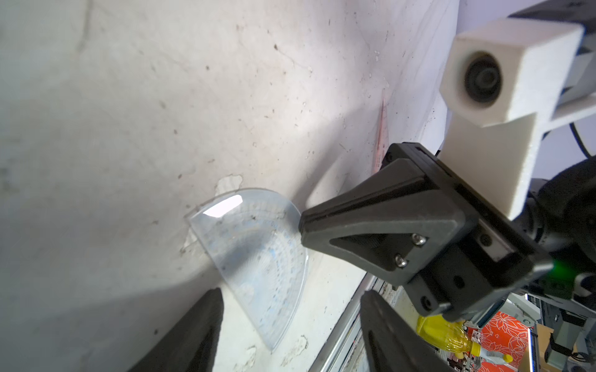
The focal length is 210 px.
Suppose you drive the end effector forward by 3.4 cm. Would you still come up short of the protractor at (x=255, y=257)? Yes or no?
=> No.
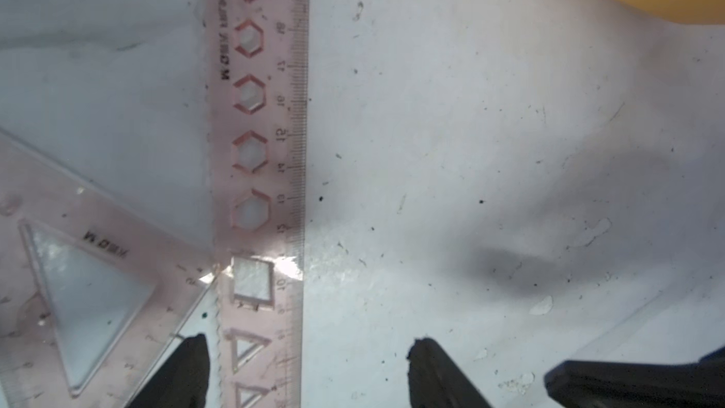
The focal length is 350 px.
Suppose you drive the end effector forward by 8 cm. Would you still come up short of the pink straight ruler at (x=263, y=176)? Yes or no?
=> No.
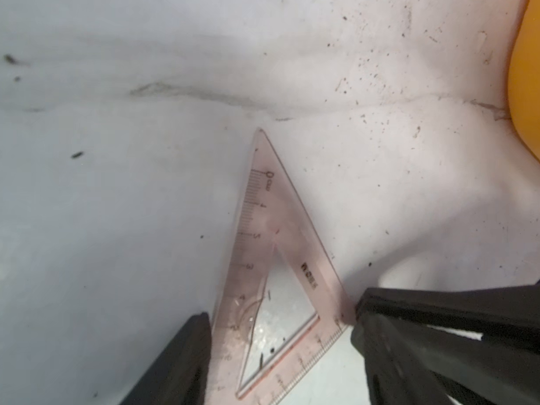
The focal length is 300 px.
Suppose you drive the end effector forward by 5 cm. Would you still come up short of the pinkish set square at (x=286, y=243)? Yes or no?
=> No.
